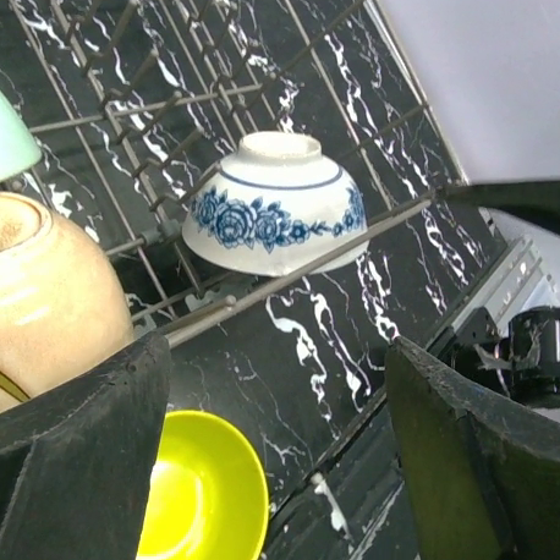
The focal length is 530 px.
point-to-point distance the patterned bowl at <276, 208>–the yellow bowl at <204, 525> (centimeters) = 22
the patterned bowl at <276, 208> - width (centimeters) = 9
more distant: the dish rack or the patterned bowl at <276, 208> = dish rack
